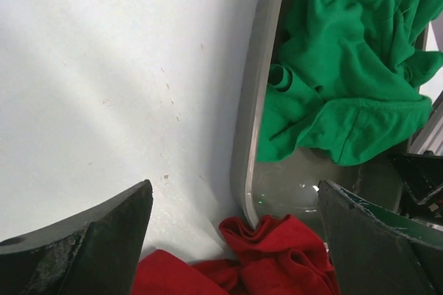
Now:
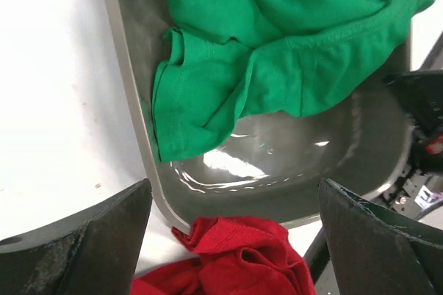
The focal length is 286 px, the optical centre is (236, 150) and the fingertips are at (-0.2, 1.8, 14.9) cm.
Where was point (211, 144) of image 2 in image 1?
[274, 158]
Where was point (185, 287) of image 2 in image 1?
[225, 282]
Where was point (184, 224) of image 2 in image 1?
[256, 218]
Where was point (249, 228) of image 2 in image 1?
[304, 232]
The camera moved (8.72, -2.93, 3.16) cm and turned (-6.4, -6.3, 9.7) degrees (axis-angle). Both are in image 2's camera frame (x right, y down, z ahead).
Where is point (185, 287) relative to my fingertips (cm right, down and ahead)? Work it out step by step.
Match in image 1: (225, 282)
Lens distortion: small
With the camera's turn undone = (225, 282) rotated by (6.4, 6.3, -9.7) degrees = (275, 243)
Disparity in x = 275 - 185 = 90 px
Pixels from centre = 275 - 236 = 39 px
Depth = (focal length * move right - pixels from centre * move ahead) / disparity = (286 * 8.72 - 39 * 3.16) / 90 = (2493.92 - 123.24) / 90 = 2370.68 / 90 = 26.3 cm
Right of the camera ~ -4.7 cm
Down from the camera ~ 12.8 cm
From the fingertips = (right, down, depth) - fingertips = (-4.7, 12.8, 26.3) - (-0.2, 1.8, 14.9) = (-4.5, 11.0, 11.4) cm
Would closing now pinch that exact spot? no
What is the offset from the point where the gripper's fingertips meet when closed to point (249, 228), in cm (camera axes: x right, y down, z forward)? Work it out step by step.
Match in image 1: (304, 232)
Lens distortion: small
With the camera's turn undone = (304, 232) rotated by (6.4, 6.3, -9.7) degrees = (347, 185)
Disparity in x = 347 - 249 = 98 px
Pixels from centre = 347 - 236 = 111 px
Depth = (focal length * move right - pixels from centre * move ahead) / disparity = (286 * 8.72 - 111 * 3.16) / 98 = (2493.92 - 350.76) / 98 = 2143.16 / 98 = 21.9 cm
Right of the camera = (x - centre x) * depth / focal length = (249 - 236) * 21.9 / 286 = 1.0 cm
Down from the camera = (y - centre y) * depth / focal length = (228 - 150) * 21.9 / 286 = 6.0 cm
From the fingertips = (right, down, depth) - fingertips = (1.0, 6.0, 21.9) - (-0.2, 1.8, 14.9) = (1.2, 4.2, 7.0) cm
Would closing now pinch that exact spot? no
